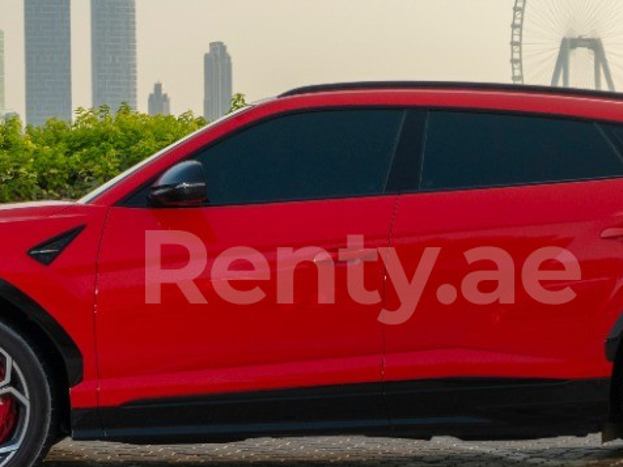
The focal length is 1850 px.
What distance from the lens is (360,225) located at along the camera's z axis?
25.2ft

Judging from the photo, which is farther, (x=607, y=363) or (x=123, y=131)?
(x=123, y=131)

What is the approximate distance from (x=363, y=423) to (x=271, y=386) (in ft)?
1.36

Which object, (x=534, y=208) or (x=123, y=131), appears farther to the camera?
(x=123, y=131)

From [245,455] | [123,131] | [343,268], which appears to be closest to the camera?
[343,268]

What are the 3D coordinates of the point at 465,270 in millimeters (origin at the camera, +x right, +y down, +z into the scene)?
(638, 152, 7671)

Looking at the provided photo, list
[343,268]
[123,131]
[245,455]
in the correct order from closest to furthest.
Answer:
1. [343,268]
2. [245,455]
3. [123,131]

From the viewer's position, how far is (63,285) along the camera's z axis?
25.3 ft

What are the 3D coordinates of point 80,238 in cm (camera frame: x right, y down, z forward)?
(-96, 2, 775)

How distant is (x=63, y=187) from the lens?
13.8 metres

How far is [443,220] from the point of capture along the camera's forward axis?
7.71 metres

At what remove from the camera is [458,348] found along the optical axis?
303 inches

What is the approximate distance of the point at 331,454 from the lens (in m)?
9.14

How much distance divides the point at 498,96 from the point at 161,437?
81.2 inches

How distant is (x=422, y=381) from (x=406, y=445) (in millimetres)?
1886

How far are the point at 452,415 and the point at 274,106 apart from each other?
5.00ft

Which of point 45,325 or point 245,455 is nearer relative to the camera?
point 45,325

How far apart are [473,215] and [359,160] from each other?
540 mm

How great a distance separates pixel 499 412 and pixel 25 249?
2084 mm

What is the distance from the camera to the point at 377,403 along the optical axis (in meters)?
7.68

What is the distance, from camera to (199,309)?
7645mm

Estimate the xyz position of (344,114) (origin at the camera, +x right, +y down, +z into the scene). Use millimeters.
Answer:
(143, -509, 7946)

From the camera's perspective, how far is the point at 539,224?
25.4 ft
